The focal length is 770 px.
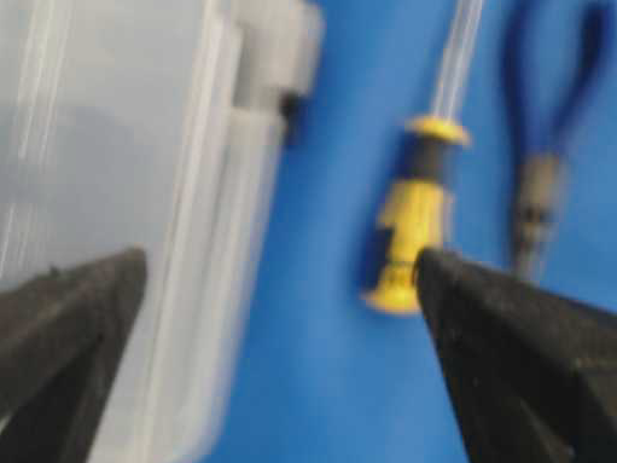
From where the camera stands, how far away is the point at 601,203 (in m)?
0.329

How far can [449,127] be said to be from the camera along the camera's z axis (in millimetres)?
305

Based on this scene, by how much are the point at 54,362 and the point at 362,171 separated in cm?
20.2

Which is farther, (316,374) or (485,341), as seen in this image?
(316,374)

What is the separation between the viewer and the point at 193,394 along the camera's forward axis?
29.1 cm

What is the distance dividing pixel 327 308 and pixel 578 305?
0.183 metres

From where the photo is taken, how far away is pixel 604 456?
9.0 cm

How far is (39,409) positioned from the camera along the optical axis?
0.432 feet

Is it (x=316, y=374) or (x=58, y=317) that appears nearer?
(x=58, y=317)

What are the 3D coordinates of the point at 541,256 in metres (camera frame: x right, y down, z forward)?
(0.097, 0.011, 0.323)

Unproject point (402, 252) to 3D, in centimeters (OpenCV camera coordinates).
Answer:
(3.6, 0.8, 29.6)

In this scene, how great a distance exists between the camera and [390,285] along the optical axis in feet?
0.968

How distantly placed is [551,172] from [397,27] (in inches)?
3.45

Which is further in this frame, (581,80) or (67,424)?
(581,80)

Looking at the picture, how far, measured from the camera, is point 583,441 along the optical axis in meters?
0.092

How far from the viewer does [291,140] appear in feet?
0.983

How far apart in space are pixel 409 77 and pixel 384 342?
0.347 feet

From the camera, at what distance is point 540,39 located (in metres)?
0.327

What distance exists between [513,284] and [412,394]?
0.596ft

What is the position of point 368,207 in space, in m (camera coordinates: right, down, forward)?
(0.024, -0.010, 0.304)

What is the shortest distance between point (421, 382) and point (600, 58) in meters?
0.157
